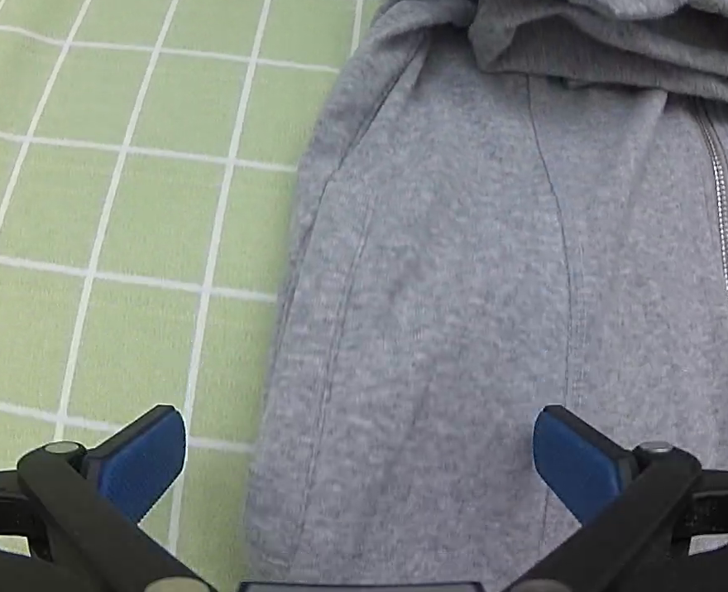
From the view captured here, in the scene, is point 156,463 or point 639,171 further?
point 639,171

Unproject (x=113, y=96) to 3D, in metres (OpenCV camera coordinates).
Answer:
(-0.092, -0.073, 0.205)

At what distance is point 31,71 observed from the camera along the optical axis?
0.662 feet

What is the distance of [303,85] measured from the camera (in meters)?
0.221

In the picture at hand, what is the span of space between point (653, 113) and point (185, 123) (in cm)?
18.3

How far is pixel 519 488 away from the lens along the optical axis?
0.520ft

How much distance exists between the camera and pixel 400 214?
187 millimetres

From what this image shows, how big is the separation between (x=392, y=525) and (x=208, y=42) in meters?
0.184

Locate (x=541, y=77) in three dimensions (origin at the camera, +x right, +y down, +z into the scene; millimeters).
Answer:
(70, -86, 226)

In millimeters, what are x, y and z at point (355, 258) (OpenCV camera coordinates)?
(-3, -11, 178)

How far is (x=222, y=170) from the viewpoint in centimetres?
20.3

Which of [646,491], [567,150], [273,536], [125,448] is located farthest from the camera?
[567,150]

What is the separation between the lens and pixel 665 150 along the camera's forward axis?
0.225 metres

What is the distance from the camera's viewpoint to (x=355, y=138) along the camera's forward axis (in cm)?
19.9

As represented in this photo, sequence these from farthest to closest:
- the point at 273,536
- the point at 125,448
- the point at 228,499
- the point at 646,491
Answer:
the point at 228,499, the point at 273,536, the point at 125,448, the point at 646,491

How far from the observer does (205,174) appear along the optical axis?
201mm

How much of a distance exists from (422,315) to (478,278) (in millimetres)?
22

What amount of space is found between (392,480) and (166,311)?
85mm

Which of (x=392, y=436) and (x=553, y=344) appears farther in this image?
(x=553, y=344)

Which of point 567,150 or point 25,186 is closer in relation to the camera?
point 25,186

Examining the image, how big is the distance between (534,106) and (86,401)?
186 millimetres

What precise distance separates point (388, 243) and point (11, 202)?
128 millimetres

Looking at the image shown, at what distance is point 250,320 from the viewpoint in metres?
0.187
